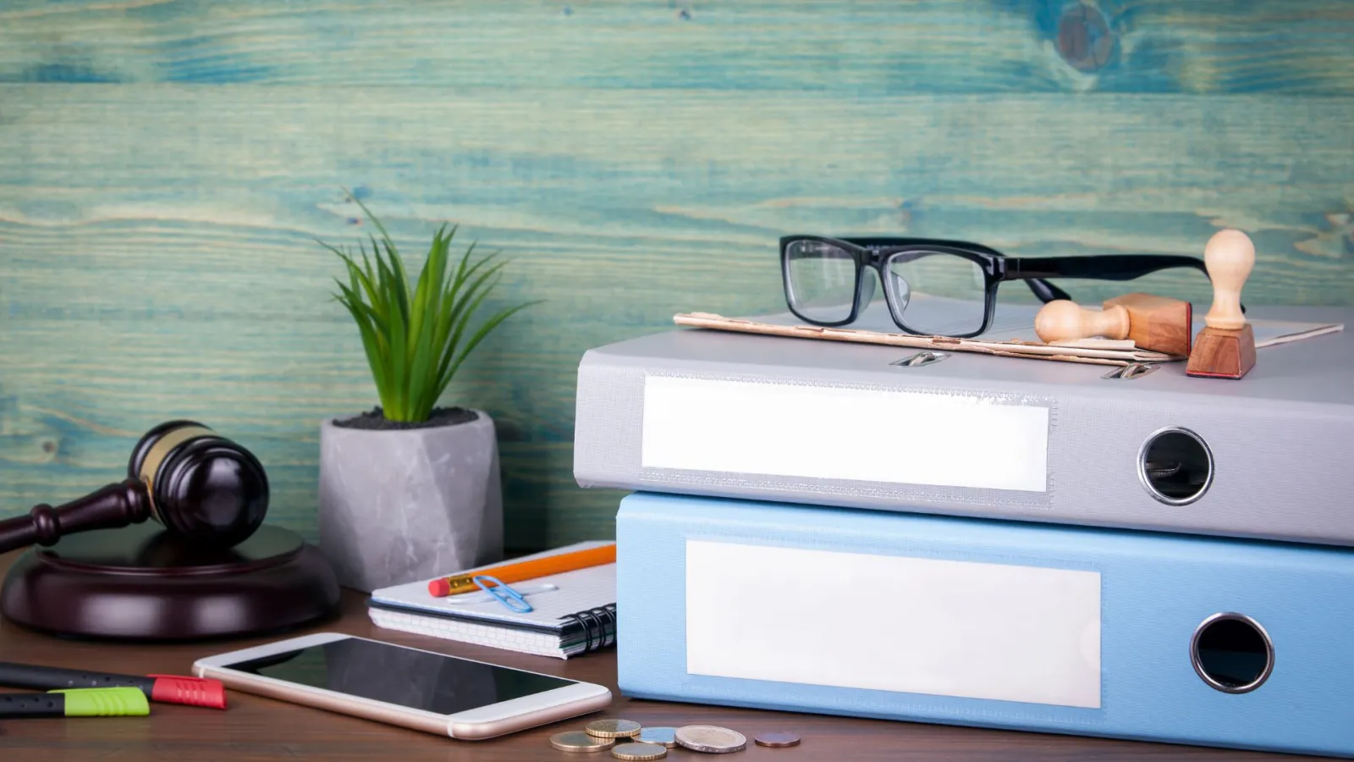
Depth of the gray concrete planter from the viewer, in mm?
The gray concrete planter sits 873 millimetres from the camera.
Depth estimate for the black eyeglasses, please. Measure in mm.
Seen from the camera, the black eyeglasses lie at a depth of 824 millimetres.
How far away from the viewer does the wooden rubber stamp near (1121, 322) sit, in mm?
From the lens, the wooden rubber stamp near (1121, 322) is about 742 millimetres away.
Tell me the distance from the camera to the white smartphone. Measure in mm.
The white smartphone appears at a camera distance of 725 millimetres.
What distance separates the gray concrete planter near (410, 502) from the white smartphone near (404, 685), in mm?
The gray concrete planter near (410, 502) and the white smartphone near (404, 685) sit about 159 millimetres from each other.
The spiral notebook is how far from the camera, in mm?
In this image, the depth of the spiral notebook is roughly 784 millimetres.
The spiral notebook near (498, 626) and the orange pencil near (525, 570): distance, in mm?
The spiral notebook near (498, 626) and the orange pencil near (525, 570) sit about 61 millimetres from each other.
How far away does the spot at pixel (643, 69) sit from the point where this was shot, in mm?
From the viewpoint of this photo, the spot at pixel (643, 69) is 954 millimetres away.
